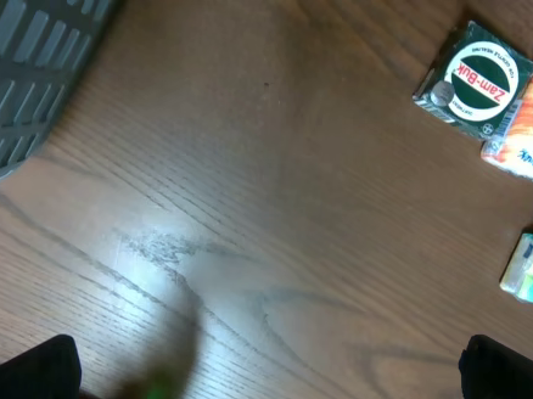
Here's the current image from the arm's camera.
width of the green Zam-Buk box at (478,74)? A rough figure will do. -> Around 69 mm.
